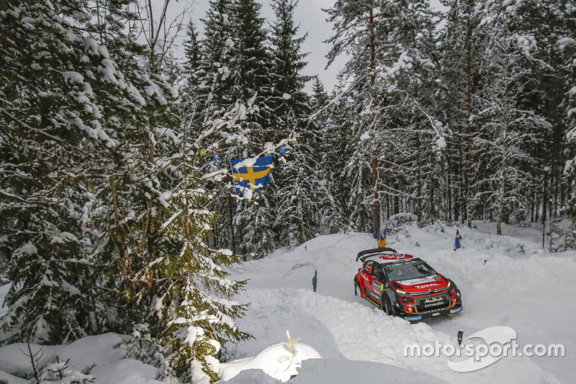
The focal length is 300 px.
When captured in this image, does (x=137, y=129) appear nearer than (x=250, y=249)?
Yes

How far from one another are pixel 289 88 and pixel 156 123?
1789 cm

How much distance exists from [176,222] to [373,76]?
14.1 metres

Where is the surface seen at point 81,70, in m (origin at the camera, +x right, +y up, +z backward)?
(-3.19, 1.88, -4.68)

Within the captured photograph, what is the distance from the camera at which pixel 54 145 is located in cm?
568

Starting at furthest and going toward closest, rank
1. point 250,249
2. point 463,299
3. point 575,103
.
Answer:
point 250,249 > point 575,103 > point 463,299

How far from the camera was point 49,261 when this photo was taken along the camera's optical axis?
22.1 ft

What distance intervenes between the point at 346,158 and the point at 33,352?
25.4 meters

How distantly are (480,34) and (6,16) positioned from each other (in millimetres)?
21681

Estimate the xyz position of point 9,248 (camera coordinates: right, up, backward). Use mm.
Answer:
(-6597, -1331, -7176)

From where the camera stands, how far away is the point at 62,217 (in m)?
8.31

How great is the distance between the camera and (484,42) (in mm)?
17516

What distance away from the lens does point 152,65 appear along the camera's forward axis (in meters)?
6.37

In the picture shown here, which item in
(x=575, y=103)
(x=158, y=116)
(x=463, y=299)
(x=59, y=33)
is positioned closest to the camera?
(x=59, y=33)

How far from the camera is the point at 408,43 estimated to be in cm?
1653

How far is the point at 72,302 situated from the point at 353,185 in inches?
804

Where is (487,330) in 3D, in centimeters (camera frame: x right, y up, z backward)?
(512, -354, -776)

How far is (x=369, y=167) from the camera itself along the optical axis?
787 inches

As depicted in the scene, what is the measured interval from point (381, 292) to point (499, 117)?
54.2ft

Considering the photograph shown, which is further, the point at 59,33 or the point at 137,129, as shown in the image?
the point at 137,129

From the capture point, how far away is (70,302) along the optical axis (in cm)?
702

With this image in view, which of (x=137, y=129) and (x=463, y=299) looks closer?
(x=137, y=129)

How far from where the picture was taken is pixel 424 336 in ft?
24.1
